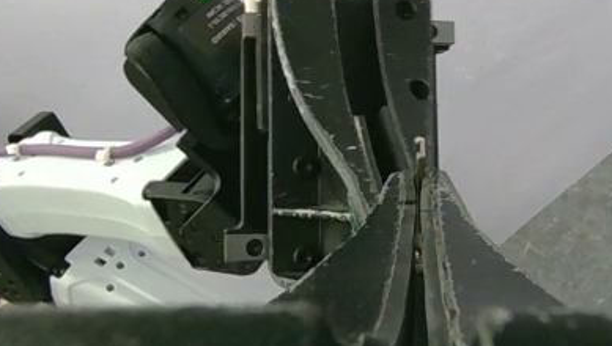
Measured from the camera, the closer of the point at <77, 112> and the point at <408, 265> is the point at <408, 265>.
The point at <452, 82> has a depth from the camera of 771 mm.
Seen from the camera, of the point at <551, 148> and the point at <189, 170> the further one is the point at <551, 148>.
